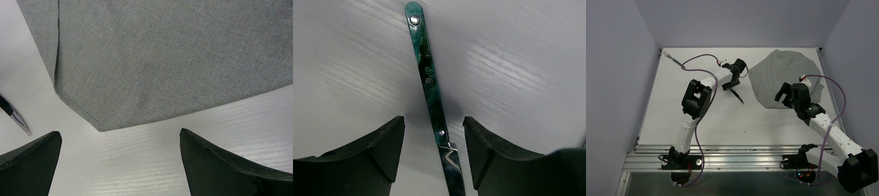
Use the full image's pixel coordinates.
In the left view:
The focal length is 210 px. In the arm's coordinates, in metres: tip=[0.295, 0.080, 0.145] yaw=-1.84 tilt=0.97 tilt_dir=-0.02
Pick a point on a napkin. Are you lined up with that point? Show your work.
Napkin: pixel (168, 49)
Where the gripper would land if lowered straight down: (159, 125)
Error right in the image ~ 0.014 m
Error up in the image ~ 0.094 m
Image right, in the arm's axes = (cos(yaw), sin(yaw)) = (cos(-1.84), sin(-1.84)) = (-0.266, -0.964)
Image up, in the arm's axes = (-sin(yaw), cos(yaw)) = (0.964, -0.266)
Move = error right * image right + error up * image up = 0.014 * (-0.266, -0.964) + 0.094 * (0.964, -0.266) = (0.087, -0.038) m
Goal = tip + move = (0.295, 0.080) + (0.087, -0.038) = (0.382, 0.042) m
Length of the move = sqrt(0.087**2 + (-0.038)**2) = 0.095 m
Lined up (within 0.02 m)? 0.095 >= 0.02, so no
